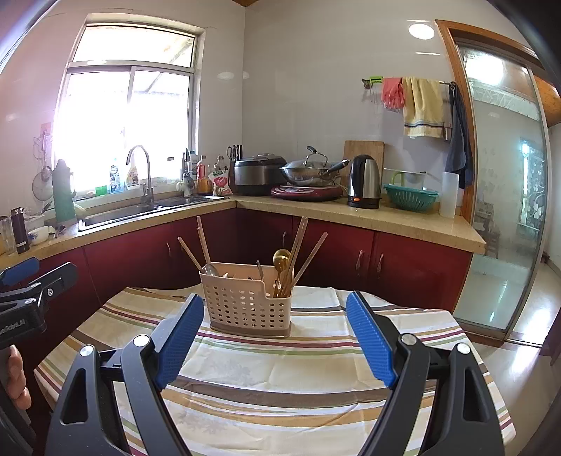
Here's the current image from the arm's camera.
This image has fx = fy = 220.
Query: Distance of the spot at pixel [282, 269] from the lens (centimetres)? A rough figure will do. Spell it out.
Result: Forty-five centimetres.
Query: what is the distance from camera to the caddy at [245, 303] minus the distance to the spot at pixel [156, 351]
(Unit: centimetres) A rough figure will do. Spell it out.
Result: Thirty-five centimetres.
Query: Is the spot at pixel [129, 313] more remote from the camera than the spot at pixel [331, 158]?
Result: No.
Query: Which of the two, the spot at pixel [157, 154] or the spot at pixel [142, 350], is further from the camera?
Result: The spot at pixel [157, 154].
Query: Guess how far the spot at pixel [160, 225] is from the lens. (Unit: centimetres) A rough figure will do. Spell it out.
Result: Eighty-two centimetres.
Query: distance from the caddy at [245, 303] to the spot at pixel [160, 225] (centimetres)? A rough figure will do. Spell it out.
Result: Sixty-one centimetres.
